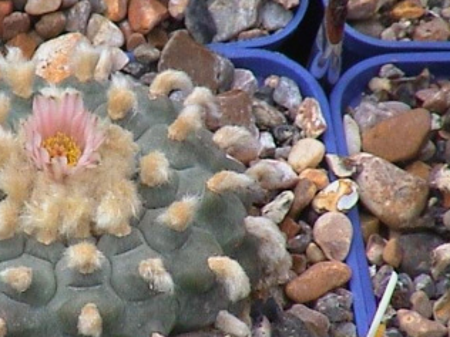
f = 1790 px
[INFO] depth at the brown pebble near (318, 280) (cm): 37.5
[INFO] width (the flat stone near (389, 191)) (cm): 1.2
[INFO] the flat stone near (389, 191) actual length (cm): 1.9
